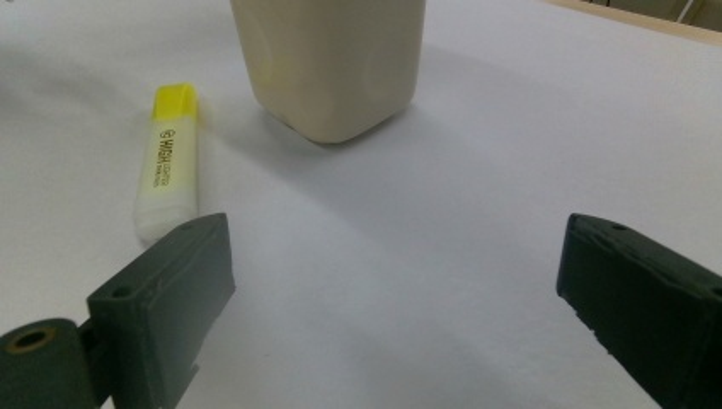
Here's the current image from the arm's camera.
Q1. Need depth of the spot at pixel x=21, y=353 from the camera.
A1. approximately 5.3 centimetres

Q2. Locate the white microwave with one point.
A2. white microwave not found

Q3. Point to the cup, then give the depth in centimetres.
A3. x=329, y=60, 16.3 centimetres

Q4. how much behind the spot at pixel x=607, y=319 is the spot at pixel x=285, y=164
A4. approximately 12.1 centimetres

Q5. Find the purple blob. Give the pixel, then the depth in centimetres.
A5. no purple blob visible

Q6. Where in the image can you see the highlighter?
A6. x=166, y=161

